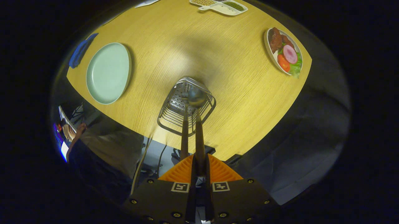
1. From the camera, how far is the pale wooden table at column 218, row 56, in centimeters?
19.9 centimeters
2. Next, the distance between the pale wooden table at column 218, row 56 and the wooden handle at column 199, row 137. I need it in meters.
0.207 meters
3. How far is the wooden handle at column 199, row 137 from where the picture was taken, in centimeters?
15.3 centimeters
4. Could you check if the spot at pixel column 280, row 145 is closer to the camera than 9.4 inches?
no
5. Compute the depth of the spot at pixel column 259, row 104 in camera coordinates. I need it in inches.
10.9 inches
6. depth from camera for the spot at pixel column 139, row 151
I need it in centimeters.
46.6 centimeters
